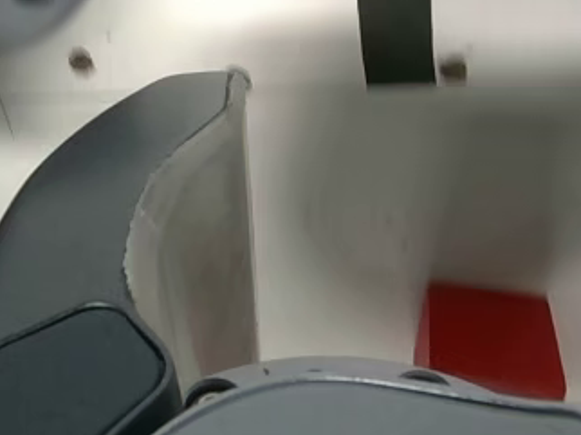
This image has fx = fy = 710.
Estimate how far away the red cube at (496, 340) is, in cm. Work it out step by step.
Physical size ≈ 4.3 cm
Edges: (419, 329), (558, 349)
Size in pixels = √((558 - 419)² + (349 - 329)²) = 140 px
Depth = focal length · physical size / size in pixels = 710 · 4.3 / 140 = 21.8 cm
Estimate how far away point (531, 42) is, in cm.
19.3
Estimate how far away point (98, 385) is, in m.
0.07
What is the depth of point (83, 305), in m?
0.07
